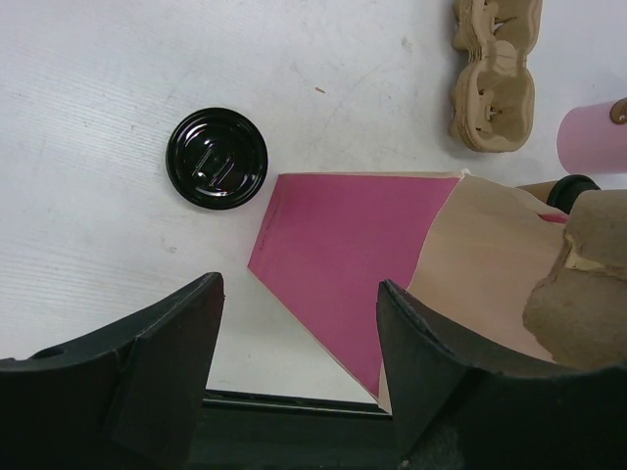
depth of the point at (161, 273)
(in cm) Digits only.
38.0
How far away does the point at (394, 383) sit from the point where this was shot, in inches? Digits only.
4.4
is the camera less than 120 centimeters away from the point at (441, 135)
yes
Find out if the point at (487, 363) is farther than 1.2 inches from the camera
yes
